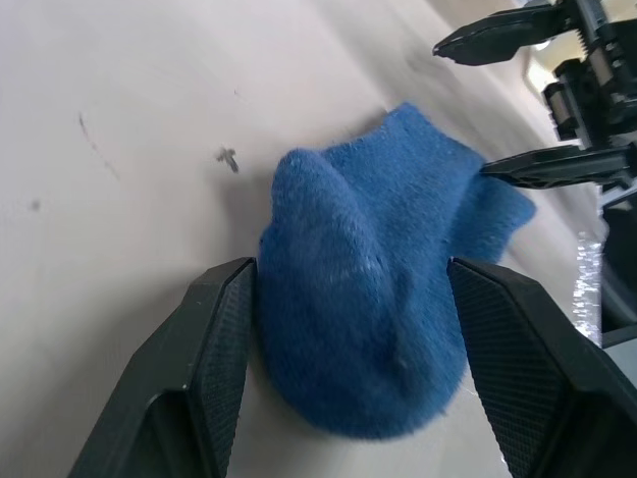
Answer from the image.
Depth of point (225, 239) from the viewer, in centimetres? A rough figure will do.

About 10 centimetres from the camera.

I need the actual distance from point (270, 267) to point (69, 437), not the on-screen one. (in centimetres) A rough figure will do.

Just about 5 centimetres.

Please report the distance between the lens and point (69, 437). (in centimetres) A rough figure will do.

Close to 7 centimetres.

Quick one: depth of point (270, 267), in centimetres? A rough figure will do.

I'd say 10 centimetres.

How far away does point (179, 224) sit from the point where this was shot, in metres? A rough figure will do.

Estimated at 0.10 metres.

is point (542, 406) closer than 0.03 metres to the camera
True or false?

false

